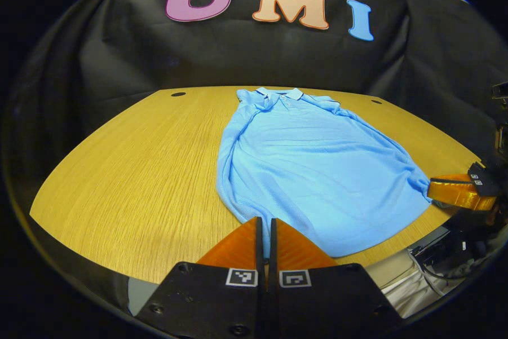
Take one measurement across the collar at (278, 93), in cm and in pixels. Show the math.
Real size ≈ 13.2 cm
Endpoints: (260, 93), (303, 93)
Size in the image = 303 - 260 = 43 px
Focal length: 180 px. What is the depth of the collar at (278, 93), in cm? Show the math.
Depth = focal length · real size / size in the image = 180 · 13.2 / 43 = 55.3 cm
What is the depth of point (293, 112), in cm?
40.9
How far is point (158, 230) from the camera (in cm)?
13.3
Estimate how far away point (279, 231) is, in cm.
12.3
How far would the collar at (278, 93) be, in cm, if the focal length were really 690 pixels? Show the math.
Depth = focal length · real size / size in the image = 690 · 13.2 / 43 = 211.8 cm
